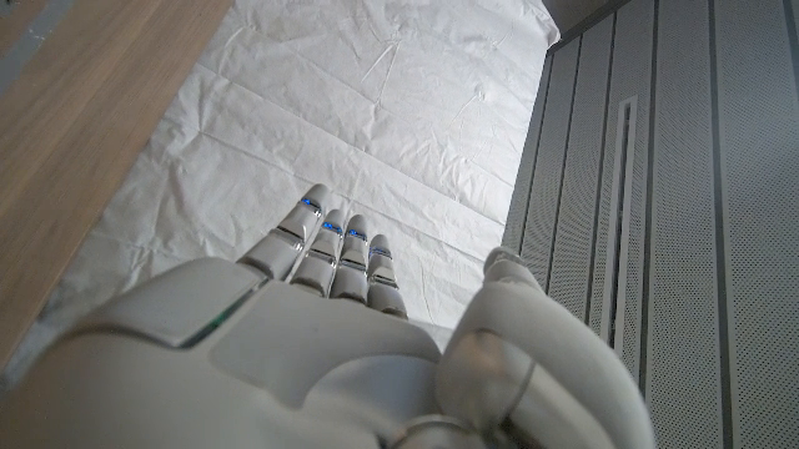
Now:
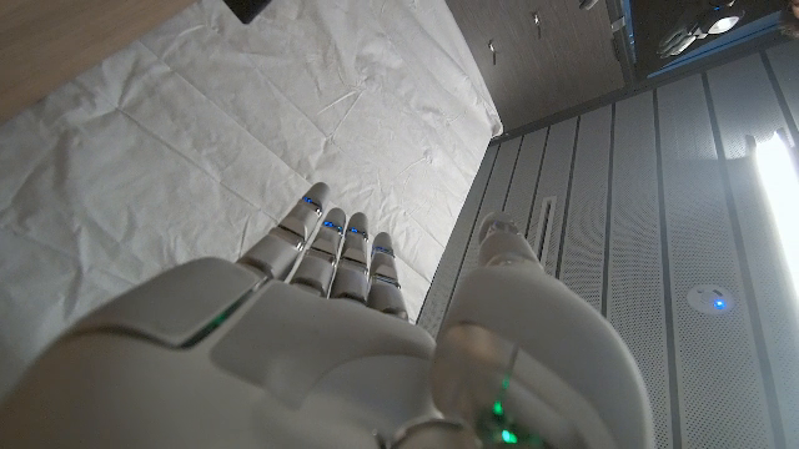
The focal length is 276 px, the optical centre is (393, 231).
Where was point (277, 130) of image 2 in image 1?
[329, 110]
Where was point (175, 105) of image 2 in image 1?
[241, 113]
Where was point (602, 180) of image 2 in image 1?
[701, 57]
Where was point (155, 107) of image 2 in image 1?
[227, 121]
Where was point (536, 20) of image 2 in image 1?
out of view
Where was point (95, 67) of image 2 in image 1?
[175, 100]
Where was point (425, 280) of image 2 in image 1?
[499, 224]
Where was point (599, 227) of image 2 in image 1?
[703, 117]
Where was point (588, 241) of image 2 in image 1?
[688, 138]
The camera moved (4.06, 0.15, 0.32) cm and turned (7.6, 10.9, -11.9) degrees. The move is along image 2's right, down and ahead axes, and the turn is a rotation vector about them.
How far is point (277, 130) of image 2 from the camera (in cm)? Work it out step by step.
Same point in image 1: (329, 110)
Lens distortion: small, but non-square pixels can throw off triangulation
Depth ≈ 59.7 cm
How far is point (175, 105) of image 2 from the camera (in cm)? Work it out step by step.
Same point in image 1: (241, 113)
Lens distortion: small, but non-square pixels can throw off triangulation
Depth ≈ 48.4 cm
